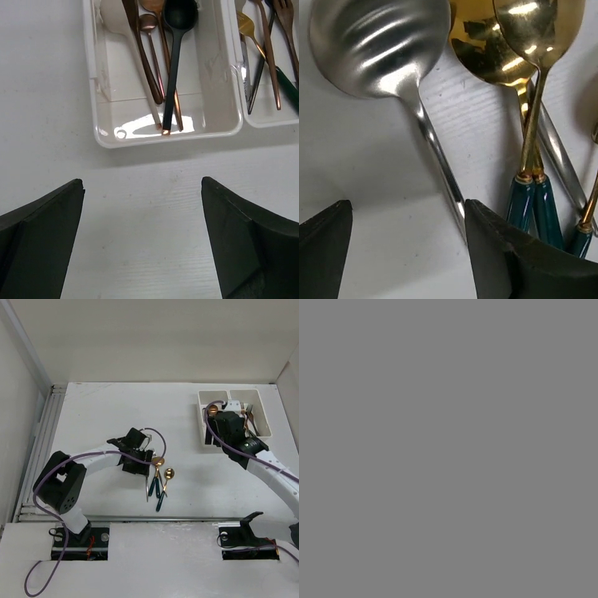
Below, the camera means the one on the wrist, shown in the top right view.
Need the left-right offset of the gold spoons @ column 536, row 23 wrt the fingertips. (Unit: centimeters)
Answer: Just about 4.9 cm right.
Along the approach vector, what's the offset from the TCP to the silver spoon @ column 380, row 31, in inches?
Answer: About 0.7 in along the axis.
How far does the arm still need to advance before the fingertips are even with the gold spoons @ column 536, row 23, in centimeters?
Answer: About 3.2 cm along the axis.
